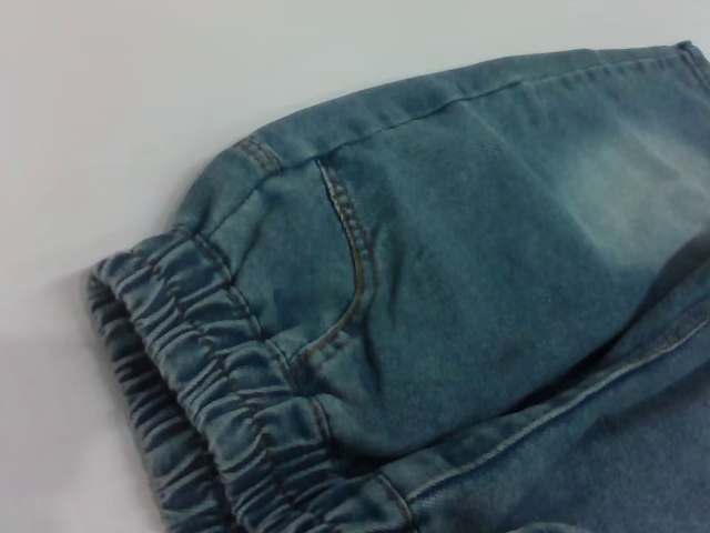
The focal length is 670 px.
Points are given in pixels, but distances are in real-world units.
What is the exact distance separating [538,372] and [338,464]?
0.121 m

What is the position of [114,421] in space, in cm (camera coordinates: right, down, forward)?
(-8.8, 5.8, 25.9)

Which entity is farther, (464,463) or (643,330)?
(643,330)

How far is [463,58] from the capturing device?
44.4 centimetres

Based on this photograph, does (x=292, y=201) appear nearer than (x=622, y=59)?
Yes

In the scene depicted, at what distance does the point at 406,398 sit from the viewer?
29.4cm

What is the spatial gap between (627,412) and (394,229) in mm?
146

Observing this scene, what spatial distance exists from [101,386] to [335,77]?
0.218 meters

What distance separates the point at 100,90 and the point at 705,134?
1.417 feet

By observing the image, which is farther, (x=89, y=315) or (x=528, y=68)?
(x=528, y=68)

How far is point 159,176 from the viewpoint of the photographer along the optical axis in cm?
31.2

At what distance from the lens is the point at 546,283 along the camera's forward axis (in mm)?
363

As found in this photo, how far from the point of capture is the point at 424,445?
0.941 feet

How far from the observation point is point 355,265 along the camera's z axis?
32.3 centimetres

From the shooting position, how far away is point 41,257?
0.895 feet

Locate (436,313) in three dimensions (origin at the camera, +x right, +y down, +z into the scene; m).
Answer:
(0.043, 0.021, 0.326)

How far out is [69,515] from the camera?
9.35 inches

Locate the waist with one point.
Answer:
(211, 400)
